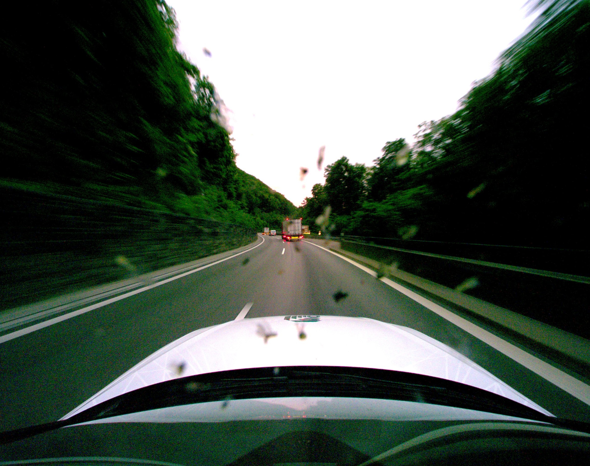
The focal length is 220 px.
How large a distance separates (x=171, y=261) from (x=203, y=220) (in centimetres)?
461

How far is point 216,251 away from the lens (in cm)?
1655

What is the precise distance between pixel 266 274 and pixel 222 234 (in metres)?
11.5

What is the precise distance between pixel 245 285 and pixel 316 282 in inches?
84.5

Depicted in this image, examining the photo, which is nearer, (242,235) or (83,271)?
(83,271)

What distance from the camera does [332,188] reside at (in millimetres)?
73804

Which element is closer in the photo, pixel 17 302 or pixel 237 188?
pixel 17 302

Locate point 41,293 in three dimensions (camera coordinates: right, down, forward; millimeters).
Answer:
(-6046, 1425, 5189)

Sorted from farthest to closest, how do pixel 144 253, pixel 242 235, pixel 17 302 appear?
1. pixel 242 235
2. pixel 144 253
3. pixel 17 302

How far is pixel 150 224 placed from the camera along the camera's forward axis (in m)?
9.23

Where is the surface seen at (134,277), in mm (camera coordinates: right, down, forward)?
(-6004, 1629, 8054)

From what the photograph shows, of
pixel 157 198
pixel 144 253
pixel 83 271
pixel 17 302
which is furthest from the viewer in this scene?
pixel 157 198

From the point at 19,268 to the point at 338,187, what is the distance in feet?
219

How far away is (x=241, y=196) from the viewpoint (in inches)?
2566

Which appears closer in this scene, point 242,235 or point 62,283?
point 62,283

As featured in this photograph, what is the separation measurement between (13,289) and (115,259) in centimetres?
267

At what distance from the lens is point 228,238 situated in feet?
66.1

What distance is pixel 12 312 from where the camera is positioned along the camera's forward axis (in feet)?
14.9

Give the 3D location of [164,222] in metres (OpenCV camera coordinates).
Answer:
(-6.25, -0.43, 10.27)

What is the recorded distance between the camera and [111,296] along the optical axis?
5.72 metres

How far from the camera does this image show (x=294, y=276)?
777 cm

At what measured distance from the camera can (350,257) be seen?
1257 cm

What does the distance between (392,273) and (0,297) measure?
9488 mm
